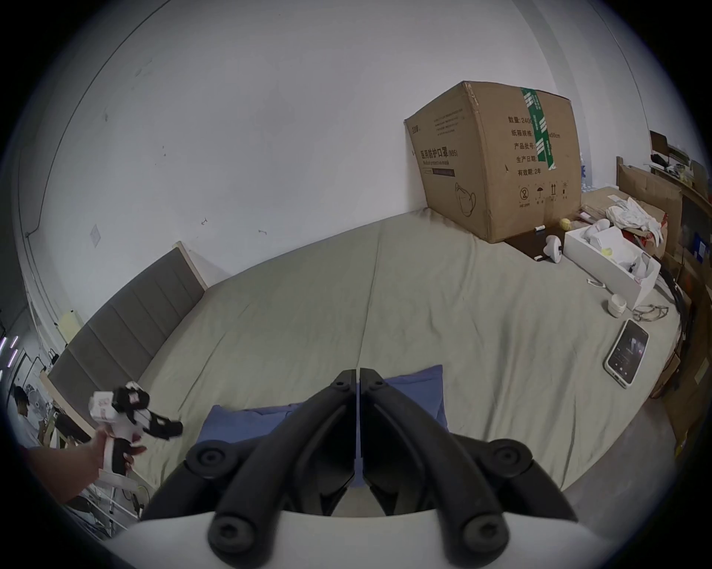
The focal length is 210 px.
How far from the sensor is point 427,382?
0.292 m

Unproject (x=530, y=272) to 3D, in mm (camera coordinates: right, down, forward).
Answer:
(428, -30, 401)

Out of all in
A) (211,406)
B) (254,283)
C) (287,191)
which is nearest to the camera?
(211,406)

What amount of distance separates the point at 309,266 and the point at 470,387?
2.395 ft

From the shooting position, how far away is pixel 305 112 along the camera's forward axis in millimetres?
800

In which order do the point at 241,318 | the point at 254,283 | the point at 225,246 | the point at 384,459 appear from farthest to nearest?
1. the point at 225,246
2. the point at 254,283
3. the point at 241,318
4. the point at 384,459

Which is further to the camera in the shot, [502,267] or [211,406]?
[502,267]

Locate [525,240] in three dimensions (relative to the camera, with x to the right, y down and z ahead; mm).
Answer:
(534, -138, 514)

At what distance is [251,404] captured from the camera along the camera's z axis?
1.139 feet

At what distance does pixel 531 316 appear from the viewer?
12.22 inches

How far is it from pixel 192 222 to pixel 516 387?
62.09 inches

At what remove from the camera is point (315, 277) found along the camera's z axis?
2.440 ft

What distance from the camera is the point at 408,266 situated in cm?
60.0

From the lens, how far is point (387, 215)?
1.108 meters

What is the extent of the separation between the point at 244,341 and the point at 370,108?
1.149 meters

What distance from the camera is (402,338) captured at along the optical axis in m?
0.389

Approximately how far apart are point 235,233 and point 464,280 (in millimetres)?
1194

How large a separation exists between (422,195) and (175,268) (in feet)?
5.001

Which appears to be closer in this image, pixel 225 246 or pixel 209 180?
pixel 209 180

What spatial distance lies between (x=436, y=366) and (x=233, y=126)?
1.335 metres

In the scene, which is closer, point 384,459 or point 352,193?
point 384,459

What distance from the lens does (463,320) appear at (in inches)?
14.64

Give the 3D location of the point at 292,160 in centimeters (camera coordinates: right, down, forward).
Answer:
(-32.5, -63.8, 92.5)
